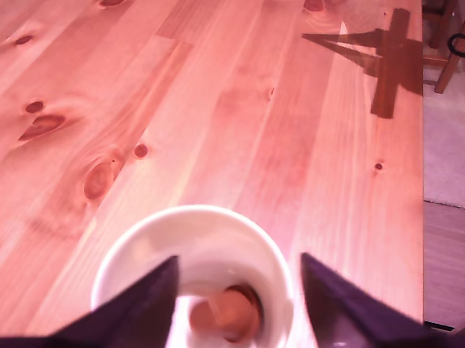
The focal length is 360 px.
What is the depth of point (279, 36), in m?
0.39
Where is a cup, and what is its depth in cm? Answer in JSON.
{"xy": [223, 250], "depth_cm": 19.3}
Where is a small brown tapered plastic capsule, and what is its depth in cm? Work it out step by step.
Pixel: (231, 314)
Endpoints: (226, 289), (226, 339)
Span in the image = 339 - 289 = 50 px
Physical span ≈ 2.8 cm
Depth = focal length · physical span / span in the image = 360 · 2.8 / 50 = 20.2 cm
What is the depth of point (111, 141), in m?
0.30
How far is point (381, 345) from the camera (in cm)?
7.0
